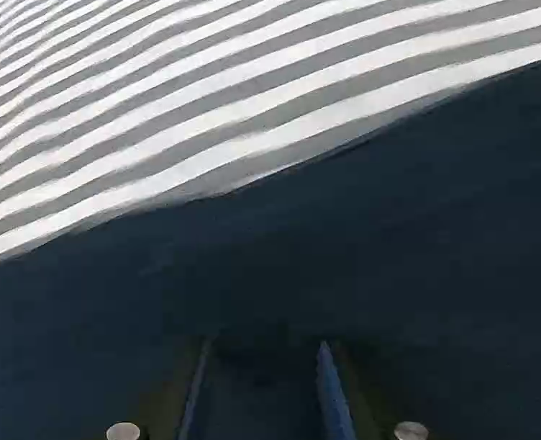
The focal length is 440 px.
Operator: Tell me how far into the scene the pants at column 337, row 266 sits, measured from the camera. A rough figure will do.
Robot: The range from the camera to the pants at column 337, row 266 is 14 cm.
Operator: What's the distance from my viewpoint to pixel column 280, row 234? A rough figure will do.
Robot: Along the camera's viewing axis, pixel column 280, row 234 is 15 cm out.
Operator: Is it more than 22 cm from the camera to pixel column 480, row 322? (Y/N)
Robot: N
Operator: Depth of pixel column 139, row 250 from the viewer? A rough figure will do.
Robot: Seen from the camera, pixel column 139, row 250 lies at a depth of 16 cm.
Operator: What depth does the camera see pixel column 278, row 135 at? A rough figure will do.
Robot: Measured from the camera, pixel column 278, row 135 is 17 cm away.
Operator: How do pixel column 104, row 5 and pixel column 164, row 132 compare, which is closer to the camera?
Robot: Of pixel column 104, row 5 and pixel column 164, row 132, nearest the camera position is pixel column 164, row 132.
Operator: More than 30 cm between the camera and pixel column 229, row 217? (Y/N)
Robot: N
